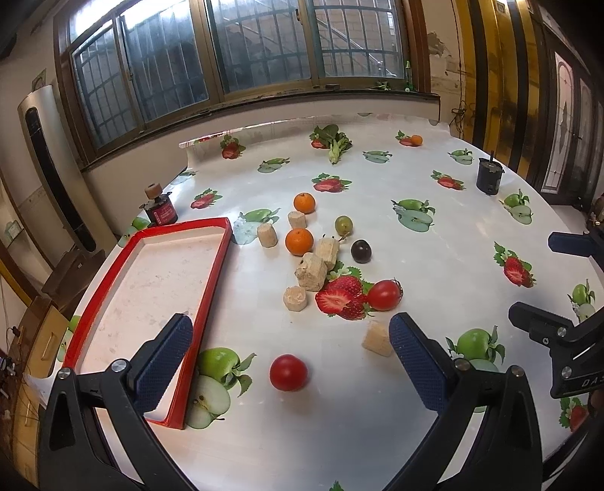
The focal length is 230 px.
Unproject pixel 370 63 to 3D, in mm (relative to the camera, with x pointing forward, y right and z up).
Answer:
(1119, 534, 1224)

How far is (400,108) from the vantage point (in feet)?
3.679

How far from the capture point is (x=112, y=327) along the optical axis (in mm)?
247

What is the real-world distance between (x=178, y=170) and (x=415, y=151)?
149.9 cm

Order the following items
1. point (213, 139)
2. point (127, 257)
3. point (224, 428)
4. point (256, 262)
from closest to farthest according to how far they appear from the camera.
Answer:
point (224, 428) → point (256, 262) → point (127, 257) → point (213, 139)

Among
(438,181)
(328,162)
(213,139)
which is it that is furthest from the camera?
(213,139)

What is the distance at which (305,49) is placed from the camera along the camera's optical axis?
1.079 meters

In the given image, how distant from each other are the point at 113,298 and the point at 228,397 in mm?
260

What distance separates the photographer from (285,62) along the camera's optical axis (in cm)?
115.3

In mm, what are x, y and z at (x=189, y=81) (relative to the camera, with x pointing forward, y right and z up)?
(1211, -709, 1171)

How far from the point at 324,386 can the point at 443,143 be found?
747 millimetres

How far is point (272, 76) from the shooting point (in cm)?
121.9

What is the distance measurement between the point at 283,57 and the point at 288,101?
375 millimetres

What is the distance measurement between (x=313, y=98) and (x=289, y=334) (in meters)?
1.339

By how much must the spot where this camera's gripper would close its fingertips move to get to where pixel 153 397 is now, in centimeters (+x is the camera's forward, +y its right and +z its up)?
(-6.8, -5.1, -2.1)

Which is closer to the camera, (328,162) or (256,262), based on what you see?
(256,262)

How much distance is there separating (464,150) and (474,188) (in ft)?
0.752

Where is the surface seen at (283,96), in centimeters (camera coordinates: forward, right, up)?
(114.2, -4.0, 87.6)

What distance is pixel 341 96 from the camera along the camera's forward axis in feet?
3.706

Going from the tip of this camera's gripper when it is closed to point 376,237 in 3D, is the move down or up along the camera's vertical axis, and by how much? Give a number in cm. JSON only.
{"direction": "up", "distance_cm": 4.9}

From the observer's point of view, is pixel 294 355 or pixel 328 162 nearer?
pixel 294 355

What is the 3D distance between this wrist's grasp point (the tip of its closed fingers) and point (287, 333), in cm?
10.9

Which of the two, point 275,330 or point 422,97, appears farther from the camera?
point 422,97

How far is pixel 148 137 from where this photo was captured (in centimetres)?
128.4

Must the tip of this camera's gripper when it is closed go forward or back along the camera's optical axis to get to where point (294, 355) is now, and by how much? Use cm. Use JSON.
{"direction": "forward", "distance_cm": 7.7}

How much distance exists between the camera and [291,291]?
0.243 metres

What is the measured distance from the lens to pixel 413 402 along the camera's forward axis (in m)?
0.149
